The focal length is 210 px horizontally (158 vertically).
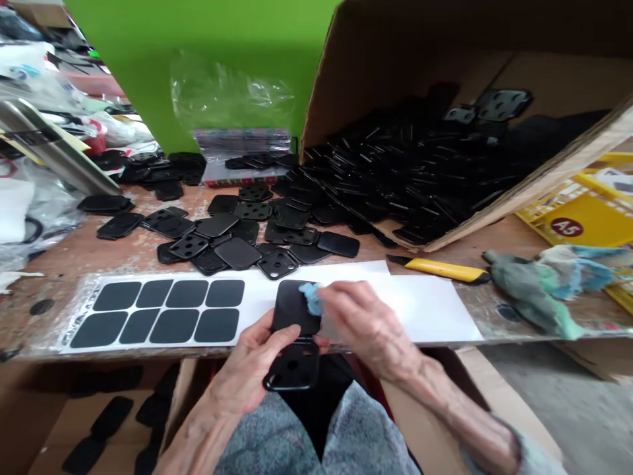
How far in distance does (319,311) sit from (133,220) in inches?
17.35

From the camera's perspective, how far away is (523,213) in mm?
525

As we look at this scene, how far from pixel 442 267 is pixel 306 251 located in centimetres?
24.1

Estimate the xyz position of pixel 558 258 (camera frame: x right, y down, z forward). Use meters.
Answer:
(0.438, 0.051, 0.405)

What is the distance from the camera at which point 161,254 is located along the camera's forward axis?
0.354 metres

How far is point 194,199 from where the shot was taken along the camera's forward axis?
480 millimetres

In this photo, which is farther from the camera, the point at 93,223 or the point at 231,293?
the point at 93,223

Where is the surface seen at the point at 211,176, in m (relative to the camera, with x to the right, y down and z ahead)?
(-0.259, -0.200, 0.494)

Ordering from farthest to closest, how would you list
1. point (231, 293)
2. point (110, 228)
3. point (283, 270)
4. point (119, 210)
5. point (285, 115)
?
point (285, 115)
point (119, 210)
point (110, 228)
point (283, 270)
point (231, 293)

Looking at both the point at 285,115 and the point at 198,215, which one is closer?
the point at 198,215

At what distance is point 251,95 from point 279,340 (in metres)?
0.614

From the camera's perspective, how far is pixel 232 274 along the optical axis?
340mm

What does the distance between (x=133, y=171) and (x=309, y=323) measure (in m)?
0.657

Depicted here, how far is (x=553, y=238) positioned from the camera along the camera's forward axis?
479 mm

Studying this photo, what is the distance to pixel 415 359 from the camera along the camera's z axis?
0.672 ft

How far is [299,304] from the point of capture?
0.832 ft

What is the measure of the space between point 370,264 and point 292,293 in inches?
6.86

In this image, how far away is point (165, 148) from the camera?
0.526 metres

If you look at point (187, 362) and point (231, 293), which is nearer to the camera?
point (231, 293)

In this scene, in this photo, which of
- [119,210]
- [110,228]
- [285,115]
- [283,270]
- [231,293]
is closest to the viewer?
[231,293]

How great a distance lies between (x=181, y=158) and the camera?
0.535 metres

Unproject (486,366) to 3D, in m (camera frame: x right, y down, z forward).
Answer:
(0.540, 0.546, 0.701)

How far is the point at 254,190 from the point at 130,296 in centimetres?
35.4
